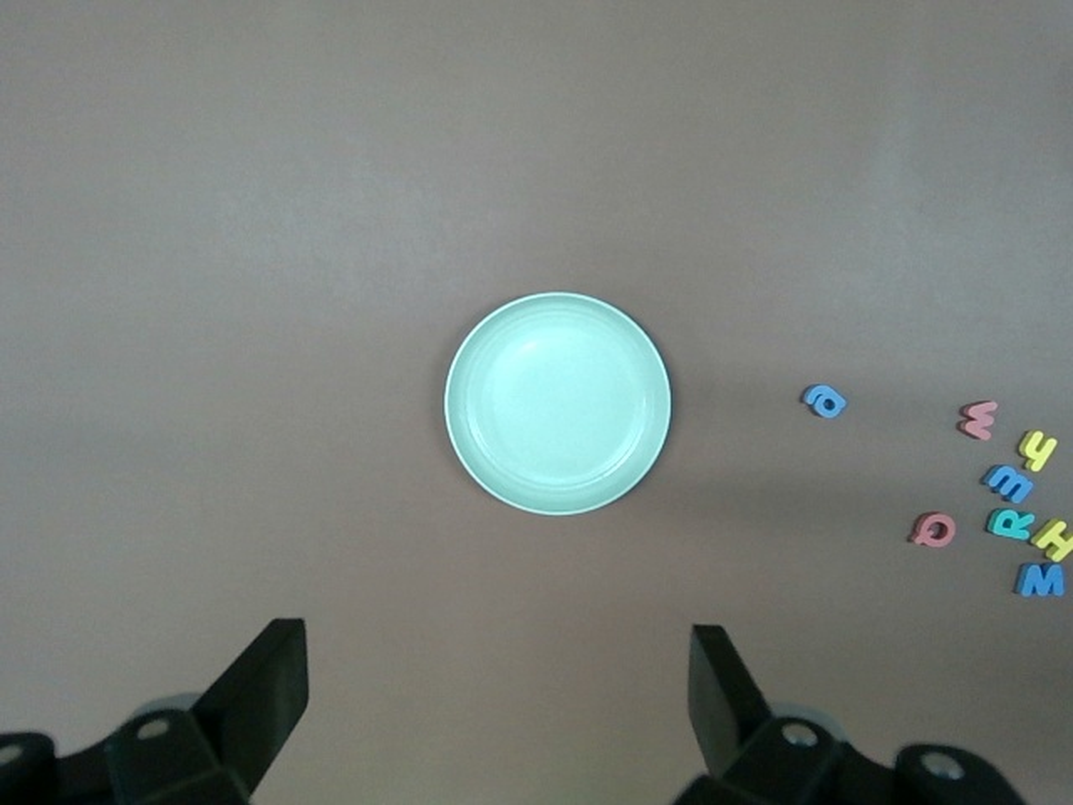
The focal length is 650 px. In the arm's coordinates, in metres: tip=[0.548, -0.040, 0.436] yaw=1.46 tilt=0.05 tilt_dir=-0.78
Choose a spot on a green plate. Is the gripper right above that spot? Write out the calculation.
Green plate: pixel (557, 405)
Spot straight below the gripper: (547, 415)
Offset right in the picture ≈ 0.009 m
Offset up in the picture ≈ 0.009 m
Picture right, in the arm's axes = (cos(yaw), sin(yaw)) = (cos(1.46), sin(1.46)) = (0.111, 0.994)
Picture up, in the arm's axes = (-sin(yaw), cos(yaw)) = (-0.994, 0.111)
Move = offset right · picture right + offset up · picture up = 0.009 · (0.111, 0.994) + 0.009 · (-0.994, 0.111) = (-0.008, 0.010) m
Target = tip + move = (0.548, -0.040) + (-0.008, 0.010) = (0.540, -0.030) m
Length of the move = √((-0.008)² + 0.010²) = 0.013 m
Lined up (within 0.02 m)? 0.013 < 0.02, so yes
